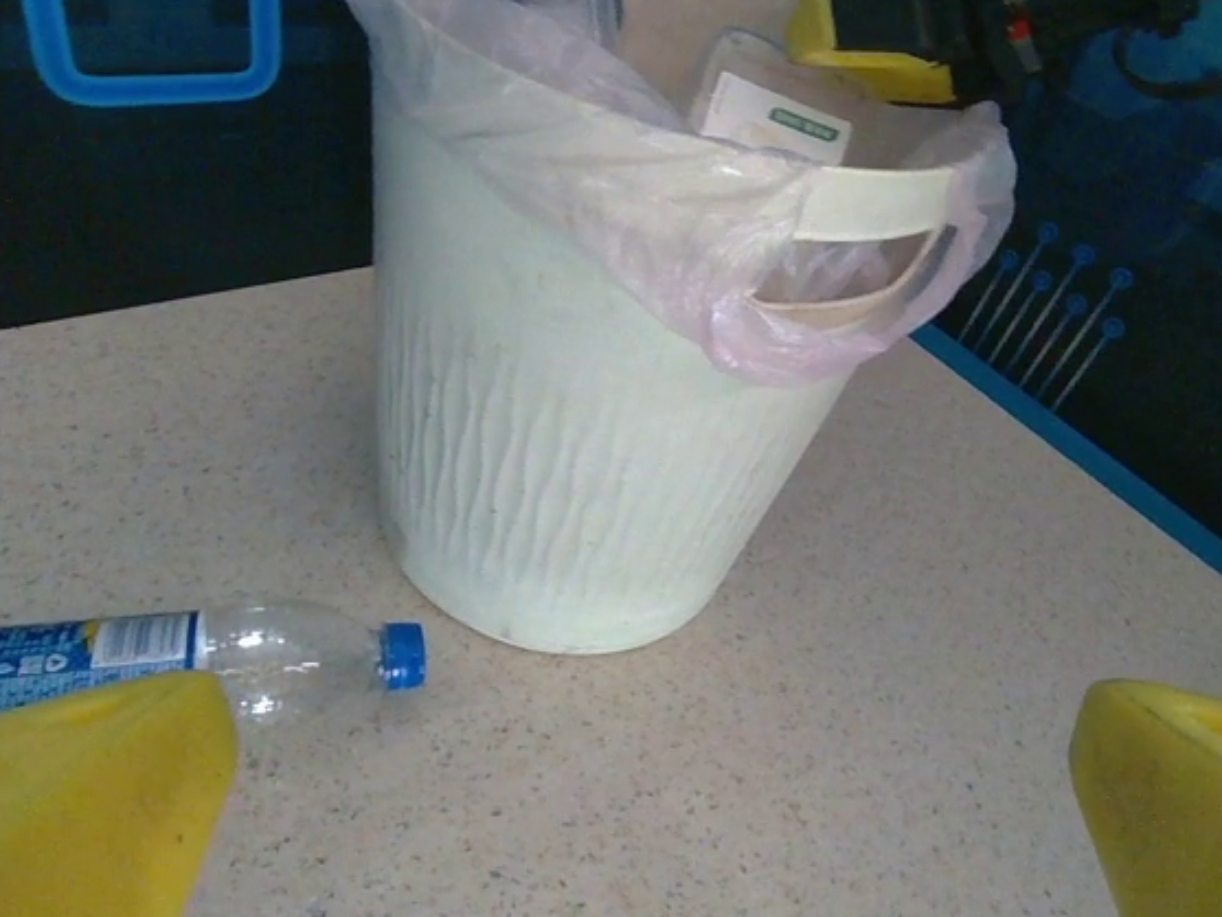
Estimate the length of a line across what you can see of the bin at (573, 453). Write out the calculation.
Real span ≈ 25.7 cm
Opposite edges: (375, 278), (1010, 215)
Apparent span = √((1010 - 375)² + (278 - 215)²) = 638 px
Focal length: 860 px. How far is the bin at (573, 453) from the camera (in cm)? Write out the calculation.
Depth = focal length × real span / apparent span = 860 × 25.7 / 638 = 34.6 cm
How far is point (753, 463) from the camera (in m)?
0.356
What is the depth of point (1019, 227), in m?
0.765
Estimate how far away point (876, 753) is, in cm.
45.7
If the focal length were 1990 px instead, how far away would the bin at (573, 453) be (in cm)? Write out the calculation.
Depth = focal length × real span / apparent span = 1990 × 25.7 / 638 = 80.2 cm
